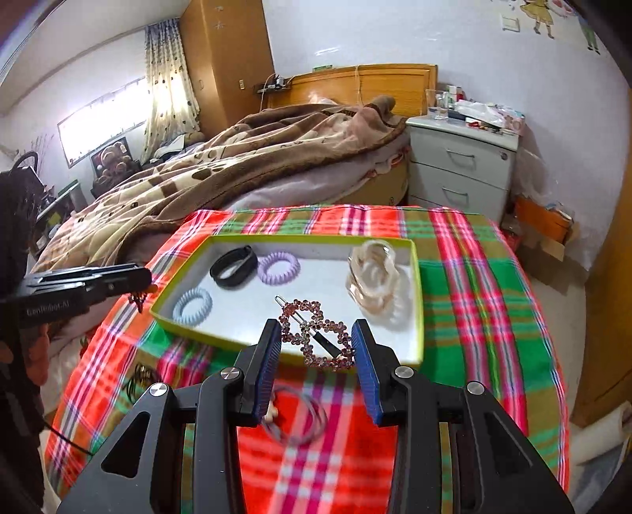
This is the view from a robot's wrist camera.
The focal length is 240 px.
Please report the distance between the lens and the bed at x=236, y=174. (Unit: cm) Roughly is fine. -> 58 cm.
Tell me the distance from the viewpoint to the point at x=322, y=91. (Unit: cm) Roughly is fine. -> I'd say 132 cm.
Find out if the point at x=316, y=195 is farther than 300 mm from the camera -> Yes.
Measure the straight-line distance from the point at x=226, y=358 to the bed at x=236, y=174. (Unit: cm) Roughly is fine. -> They're about 51 cm apart.
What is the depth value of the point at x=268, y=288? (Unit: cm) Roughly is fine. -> Roughly 27 cm from the viewpoint.
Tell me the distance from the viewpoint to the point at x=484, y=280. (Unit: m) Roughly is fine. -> Roughly 0.23 m from the viewpoint.
